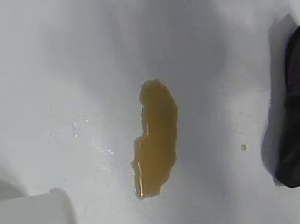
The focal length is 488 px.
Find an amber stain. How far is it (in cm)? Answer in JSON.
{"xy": [157, 136], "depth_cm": 31.4}
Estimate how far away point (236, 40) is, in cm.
34.4
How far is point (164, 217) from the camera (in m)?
0.32
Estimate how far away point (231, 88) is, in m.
0.34
